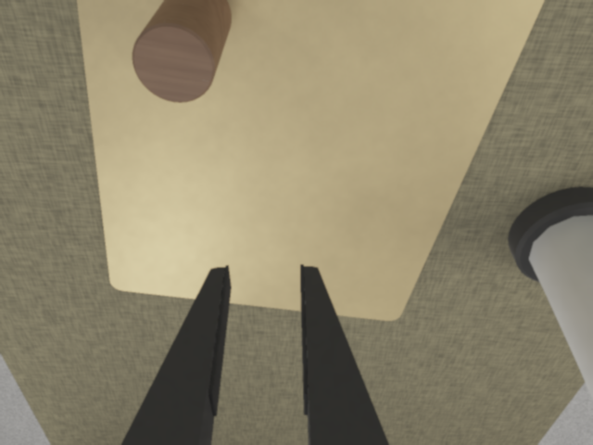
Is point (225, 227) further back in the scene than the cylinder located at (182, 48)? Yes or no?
yes
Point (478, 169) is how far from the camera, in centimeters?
about 38.1 centimeters
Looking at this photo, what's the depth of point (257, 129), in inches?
about 14.1 inches
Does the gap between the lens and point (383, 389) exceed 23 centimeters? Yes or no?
yes
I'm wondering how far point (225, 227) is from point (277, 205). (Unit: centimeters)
about 5.0 centimeters
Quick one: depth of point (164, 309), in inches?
about 19.3 inches
